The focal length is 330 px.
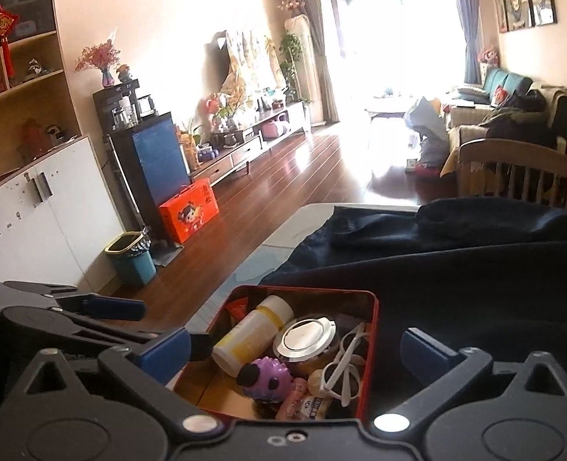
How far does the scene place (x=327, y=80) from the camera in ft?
14.577

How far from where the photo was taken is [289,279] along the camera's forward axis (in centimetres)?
46.4

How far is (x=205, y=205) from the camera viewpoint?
254.2 centimetres

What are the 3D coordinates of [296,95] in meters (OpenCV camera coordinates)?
(0.176, -1.950, 4.437)

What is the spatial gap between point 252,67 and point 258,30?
2.238ft

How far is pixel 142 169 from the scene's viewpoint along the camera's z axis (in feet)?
6.826

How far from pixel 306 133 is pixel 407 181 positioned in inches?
86.27

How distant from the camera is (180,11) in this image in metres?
2.569

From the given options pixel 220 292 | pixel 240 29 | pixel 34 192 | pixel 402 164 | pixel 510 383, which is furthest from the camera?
pixel 240 29

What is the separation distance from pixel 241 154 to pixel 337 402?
3.151 m

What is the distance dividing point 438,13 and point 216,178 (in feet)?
12.807

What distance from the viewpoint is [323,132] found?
4.479 meters

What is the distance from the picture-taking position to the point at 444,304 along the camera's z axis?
37.7cm

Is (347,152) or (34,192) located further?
(347,152)

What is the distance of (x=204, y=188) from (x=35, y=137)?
1390 millimetres

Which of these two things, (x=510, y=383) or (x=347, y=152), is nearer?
(x=510, y=383)

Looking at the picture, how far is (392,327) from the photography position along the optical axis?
0.377 metres

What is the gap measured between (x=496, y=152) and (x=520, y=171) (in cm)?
12.6

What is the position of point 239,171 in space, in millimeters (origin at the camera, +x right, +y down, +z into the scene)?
(-468, -623, 3381)

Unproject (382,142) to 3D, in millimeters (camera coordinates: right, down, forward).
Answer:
(1114, -1024, 3524)

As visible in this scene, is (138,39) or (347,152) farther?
(347,152)

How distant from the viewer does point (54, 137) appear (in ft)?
5.603

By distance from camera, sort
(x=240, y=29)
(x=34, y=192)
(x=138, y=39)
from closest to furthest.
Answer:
(x=34, y=192) < (x=138, y=39) < (x=240, y=29)
